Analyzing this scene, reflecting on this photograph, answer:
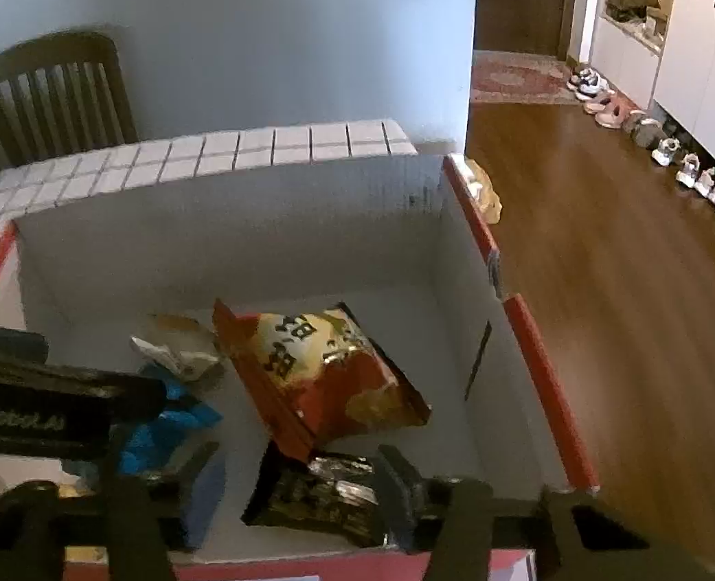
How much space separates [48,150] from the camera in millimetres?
1098

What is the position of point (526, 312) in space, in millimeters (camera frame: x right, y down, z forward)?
(70, 8, 204)

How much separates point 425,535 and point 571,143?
2.213 meters

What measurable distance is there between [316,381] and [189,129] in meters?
1.105

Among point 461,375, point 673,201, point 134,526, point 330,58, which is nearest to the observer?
point 134,526

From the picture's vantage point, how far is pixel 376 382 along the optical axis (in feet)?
0.826

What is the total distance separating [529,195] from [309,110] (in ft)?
2.944

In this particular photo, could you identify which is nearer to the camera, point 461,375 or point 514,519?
point 514,519

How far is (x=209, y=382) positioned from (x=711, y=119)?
2.143 m

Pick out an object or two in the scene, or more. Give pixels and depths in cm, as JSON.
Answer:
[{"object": "dark foil-wrapped snack", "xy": [323, 497], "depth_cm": 23.1}]

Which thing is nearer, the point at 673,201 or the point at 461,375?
the point at 461,375

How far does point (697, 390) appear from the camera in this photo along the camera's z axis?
1.141 metres

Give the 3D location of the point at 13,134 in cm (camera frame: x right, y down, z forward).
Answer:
(-85.7, -42.4, 104.8)

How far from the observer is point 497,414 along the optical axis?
0.232 m

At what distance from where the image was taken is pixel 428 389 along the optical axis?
30.3cm

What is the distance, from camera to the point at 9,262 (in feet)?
0.849

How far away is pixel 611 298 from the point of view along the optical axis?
1376 mm

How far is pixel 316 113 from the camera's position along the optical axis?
46.50 inches
